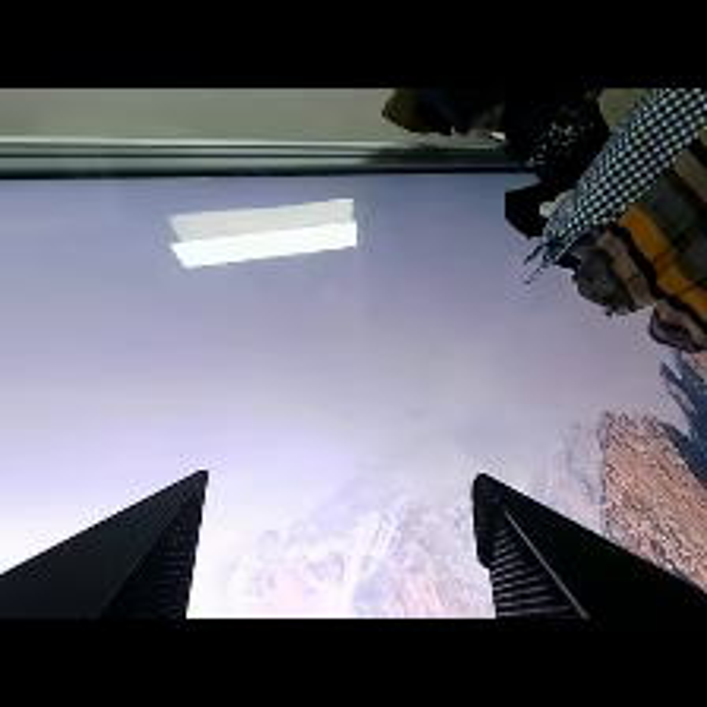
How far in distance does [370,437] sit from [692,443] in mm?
399

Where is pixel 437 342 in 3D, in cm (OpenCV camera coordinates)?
(11.9, -2.7, 83.8)

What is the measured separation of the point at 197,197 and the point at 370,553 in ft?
1.554

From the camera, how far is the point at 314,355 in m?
0.766

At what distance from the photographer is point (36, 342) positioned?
0.666 m

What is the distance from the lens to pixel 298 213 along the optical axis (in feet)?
3.024

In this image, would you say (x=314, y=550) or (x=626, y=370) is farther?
(x=626, y=370)

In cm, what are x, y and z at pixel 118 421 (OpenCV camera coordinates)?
(-17.9, 4.6, 64.0)

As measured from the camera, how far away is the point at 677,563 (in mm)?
727

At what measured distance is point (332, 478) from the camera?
2.196ft

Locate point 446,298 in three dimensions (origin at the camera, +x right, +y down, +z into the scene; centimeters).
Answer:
(13.9, -8.2, 89.8)

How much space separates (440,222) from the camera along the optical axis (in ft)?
3.304

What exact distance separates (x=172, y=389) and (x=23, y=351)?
0.428 feet

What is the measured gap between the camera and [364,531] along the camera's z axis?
2.104ft

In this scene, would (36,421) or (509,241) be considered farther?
(509,241)

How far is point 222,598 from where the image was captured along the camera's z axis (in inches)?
22.16

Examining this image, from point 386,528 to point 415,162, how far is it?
0.601 metres

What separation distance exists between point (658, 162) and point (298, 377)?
0.477 meters

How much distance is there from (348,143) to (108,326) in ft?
1.618

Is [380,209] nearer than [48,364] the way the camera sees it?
No

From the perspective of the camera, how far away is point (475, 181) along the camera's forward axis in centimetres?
111.1
